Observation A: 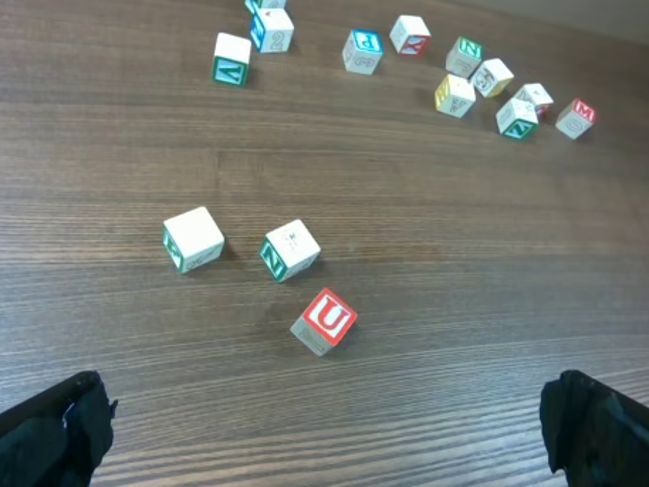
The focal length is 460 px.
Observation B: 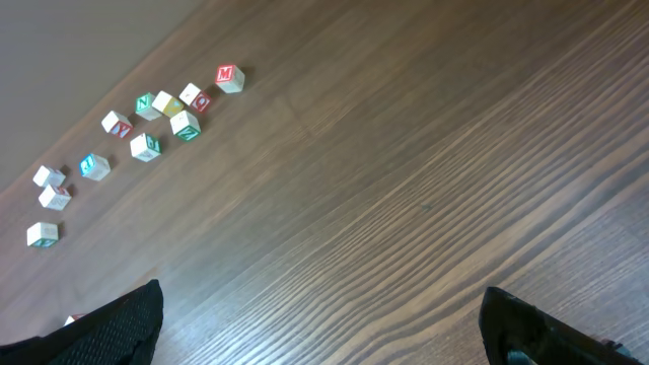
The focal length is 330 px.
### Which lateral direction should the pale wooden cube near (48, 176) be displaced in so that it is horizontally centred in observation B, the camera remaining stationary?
Right.

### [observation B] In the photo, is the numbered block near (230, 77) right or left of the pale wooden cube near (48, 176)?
Right.

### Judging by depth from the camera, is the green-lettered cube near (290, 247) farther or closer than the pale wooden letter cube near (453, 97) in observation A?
Closer.

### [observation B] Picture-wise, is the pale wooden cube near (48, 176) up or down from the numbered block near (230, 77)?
Down.

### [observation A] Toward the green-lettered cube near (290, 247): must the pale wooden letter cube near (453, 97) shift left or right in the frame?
Left.

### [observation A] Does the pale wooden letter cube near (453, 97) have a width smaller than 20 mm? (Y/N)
N.

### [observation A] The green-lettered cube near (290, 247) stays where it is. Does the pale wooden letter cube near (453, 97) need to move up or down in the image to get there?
Down.

